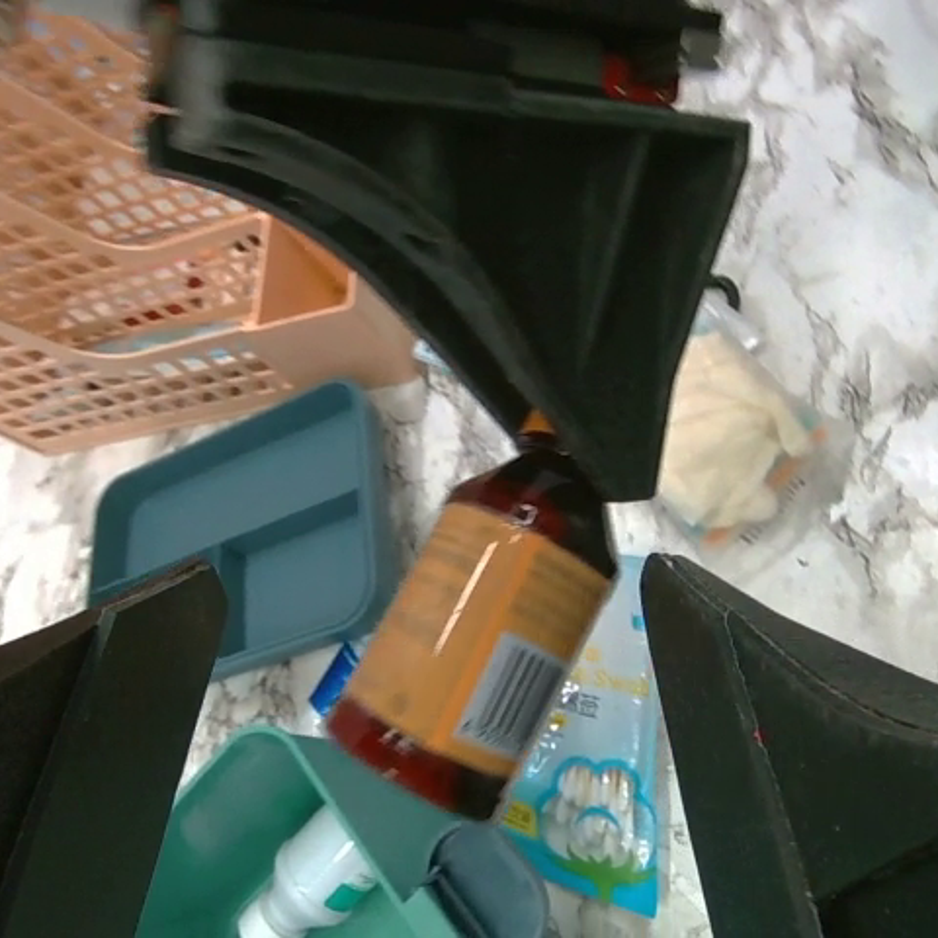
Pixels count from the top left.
Please estimate the real-world length of the brown bottle at pixel column 442, row 708, taking its longest visible dimension.
a) 0.122 m
b) 0.076 m
c) 0.048 m
b
distance the white bottle at pixel column 325, row 874 and the brown bottle at pixel column 442, row 708
a) 0.533 m
b) 0.250 m
b
Can I get the width of the brown bottle at pixel column 442, row 708?
a) 0.039 m
b) 0.144 m
c) 0.020 m
d) 0.075 m
a
between the white bottle at pixel column 325, row 874 and the brown bottle at pixel column 442, row 708 which is further from camera
a) the brown bottle
b) the white bottle
b
